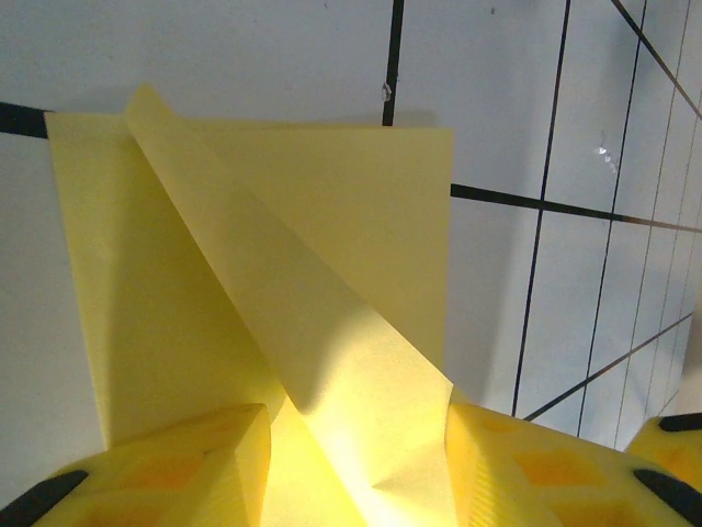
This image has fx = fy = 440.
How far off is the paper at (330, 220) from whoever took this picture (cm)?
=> Looks like 10.2 cm.
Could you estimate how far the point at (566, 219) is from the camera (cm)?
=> 20.1 cm or so.
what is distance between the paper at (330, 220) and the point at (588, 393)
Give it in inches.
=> The distance is about 9.6 in.
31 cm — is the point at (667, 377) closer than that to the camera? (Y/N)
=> N
